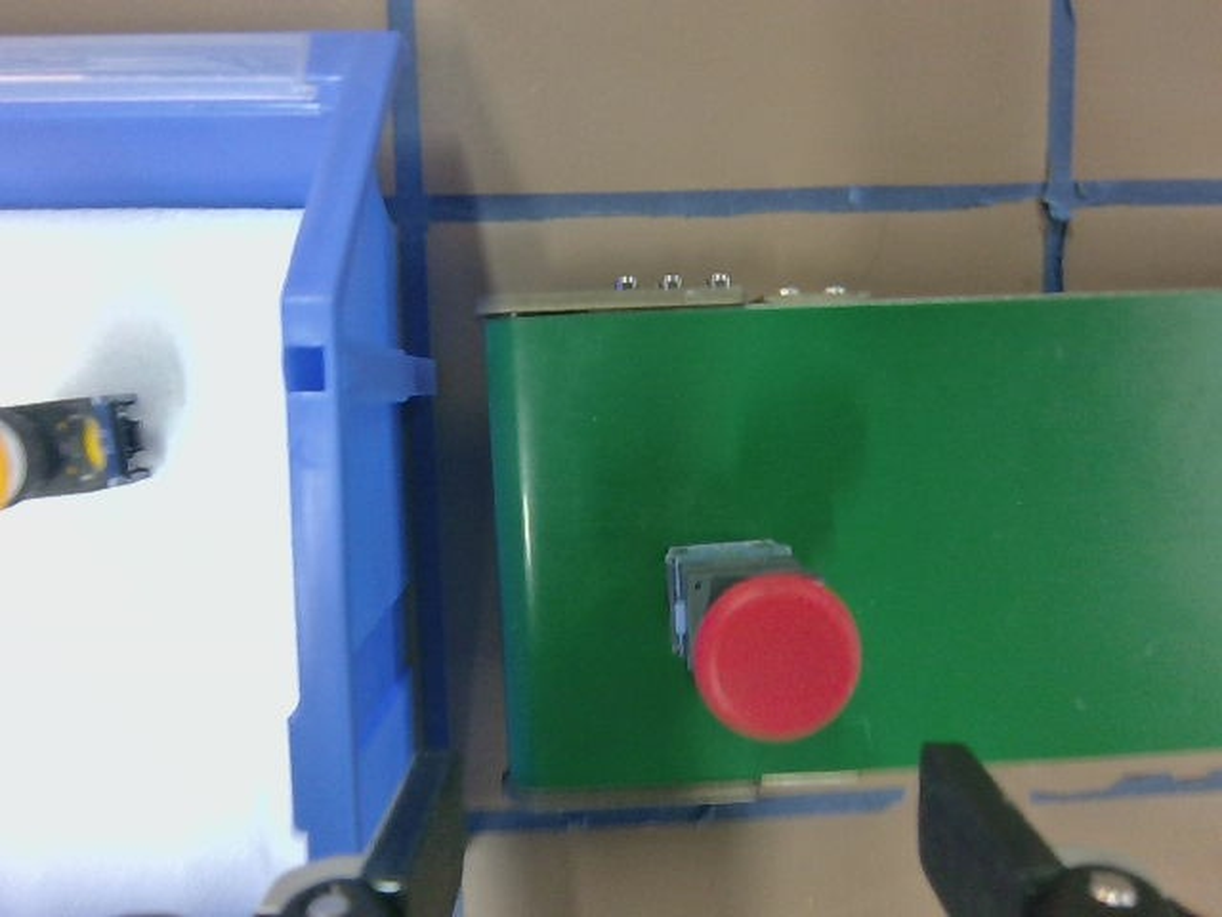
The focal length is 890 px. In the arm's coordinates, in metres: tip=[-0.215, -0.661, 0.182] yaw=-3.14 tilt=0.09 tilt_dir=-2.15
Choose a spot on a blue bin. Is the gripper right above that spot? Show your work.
Blue bin: at (172, 119)
Going straight down, the gripper lands at: (641, 636)
Offset right in the picture ≈ -0.135 m
Offset up in the picture ≈ 0.157 m
Picture right, in the arm's axes = (cos(yaw), sin(yaw)) = (cos(-3.14), sin(-3.14)) = (-1.000, -0.002)
Picture up, in the arm's axes = (-sin(yaw), cos(yaw)) = (0.002, -1.000)
Move = offset right · picture right + offset up · picture up = -0.135 · (-1.000, -0.002) + 0.157 · (0.002, -1.000) = (0.135, -0.157) m
Target = tip + move = (-0.215, -0.661) + (0.135, -0.157) = (-0.080, -0.818) m
Distance to move = √(0.135² + (-0.157)²) = 0.207 m
Lined up (within 0.02 m)? 0.207 ≥ 0.02, so no
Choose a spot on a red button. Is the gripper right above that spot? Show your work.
Red button: at (778, 644)
Going straight down, the gripper lands at: (641, 636)
Offset right in the picture ≈ 0.027 m
Offset up in the picture ≈ 0.013 m
Picture right, in the arm's axes = (cos(yaw), sin(yaw)) = (cos(-3.14), sin(-3.14)) = (-1.000, -0.002)
Picture up, in the arm's axes = (-sin(yaw), cos(yaw)) = (0.002, -1.000)
Move = offset right · picture right + offset up · picture up = 0.027 · (-1.000, -0.002) + 0.013 · (0.002, -1.000) = (-0.027, -0.013) m
Target = tip + move = (-0.215, -0.661) + (-0.027, -0.013) = (-0.242, -0.674) m
Distance to move = √((-0.027)² + (-0.013)²) = 0.030 m
Lined up (within 0.02 m)? 0.030 ≥ 0.02, so no
